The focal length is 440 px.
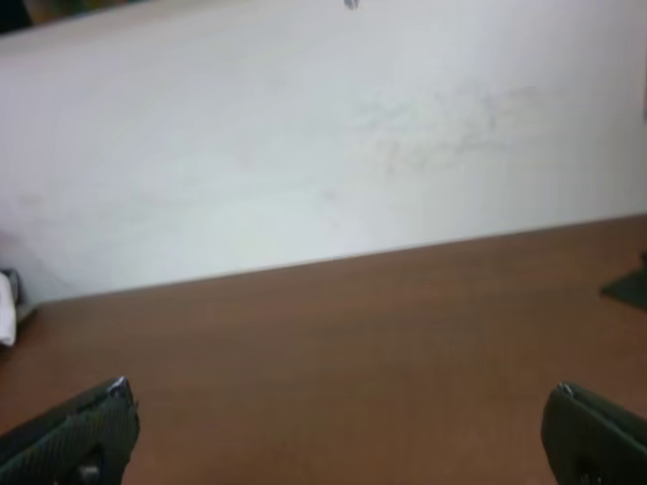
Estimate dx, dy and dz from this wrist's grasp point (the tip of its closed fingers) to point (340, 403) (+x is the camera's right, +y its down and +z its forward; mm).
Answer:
(12, 107, 288)

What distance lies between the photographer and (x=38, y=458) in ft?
0.22

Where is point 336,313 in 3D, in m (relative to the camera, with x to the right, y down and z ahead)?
(0.016, 0.084, 0.519)

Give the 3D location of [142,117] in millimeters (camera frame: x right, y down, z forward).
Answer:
(-246, -170, 602)

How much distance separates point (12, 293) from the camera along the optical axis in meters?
0.69

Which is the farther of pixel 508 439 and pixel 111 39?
pixel 111 39

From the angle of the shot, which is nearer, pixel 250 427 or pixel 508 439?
pixel 508 439

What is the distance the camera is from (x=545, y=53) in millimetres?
520

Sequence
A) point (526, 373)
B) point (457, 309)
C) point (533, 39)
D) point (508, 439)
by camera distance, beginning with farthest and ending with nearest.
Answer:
point (533, 39) → point (457, 309) → point (526, 373) → point (508, 439)

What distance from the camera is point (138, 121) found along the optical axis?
60.5cm

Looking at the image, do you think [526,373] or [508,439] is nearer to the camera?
[508,439]

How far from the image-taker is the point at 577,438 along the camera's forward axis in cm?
8.0

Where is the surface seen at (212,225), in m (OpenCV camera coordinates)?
(-0.165, -0.025, 0.659)

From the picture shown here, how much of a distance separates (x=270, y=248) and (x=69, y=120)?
32.9 centimetres

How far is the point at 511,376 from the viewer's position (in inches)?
14.38

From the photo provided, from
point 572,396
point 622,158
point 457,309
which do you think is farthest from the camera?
point 622,158

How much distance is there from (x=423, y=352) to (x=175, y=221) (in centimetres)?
42.2

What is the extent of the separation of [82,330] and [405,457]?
504 mm

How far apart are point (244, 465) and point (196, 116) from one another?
0.44m

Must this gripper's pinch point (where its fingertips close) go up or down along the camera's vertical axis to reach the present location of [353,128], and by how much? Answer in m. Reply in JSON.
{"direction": "up", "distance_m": 0.187}

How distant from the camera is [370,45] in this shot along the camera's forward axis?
53.7 centimetres

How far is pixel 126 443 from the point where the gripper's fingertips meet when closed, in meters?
0.04

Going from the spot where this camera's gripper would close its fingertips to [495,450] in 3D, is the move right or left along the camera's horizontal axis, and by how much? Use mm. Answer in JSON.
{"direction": "right", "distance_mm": 119}

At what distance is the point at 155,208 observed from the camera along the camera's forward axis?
656 mm

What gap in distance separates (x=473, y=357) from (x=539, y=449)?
0.354ft

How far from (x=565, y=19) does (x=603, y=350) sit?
0.39 meters

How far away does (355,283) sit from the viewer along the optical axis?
57.5 cm
